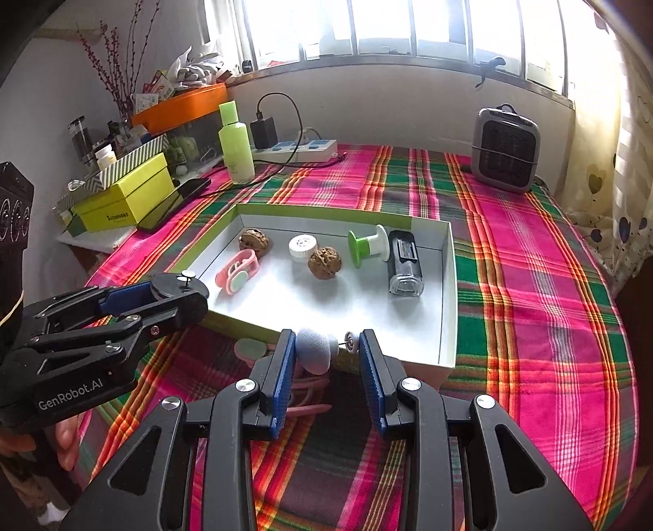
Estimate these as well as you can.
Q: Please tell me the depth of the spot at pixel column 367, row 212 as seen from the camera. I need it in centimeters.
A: About 23.5 cm.
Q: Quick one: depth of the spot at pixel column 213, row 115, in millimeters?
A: 531 mm from the camera.
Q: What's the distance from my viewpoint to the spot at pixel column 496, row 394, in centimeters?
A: Approximately 12.9 cm.
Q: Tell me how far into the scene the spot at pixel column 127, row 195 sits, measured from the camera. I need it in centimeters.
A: Estimated at 35.1 cm.
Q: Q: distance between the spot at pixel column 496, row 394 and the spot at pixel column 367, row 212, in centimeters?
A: Around 19.4 cm.
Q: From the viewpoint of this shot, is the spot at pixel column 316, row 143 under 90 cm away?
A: yes
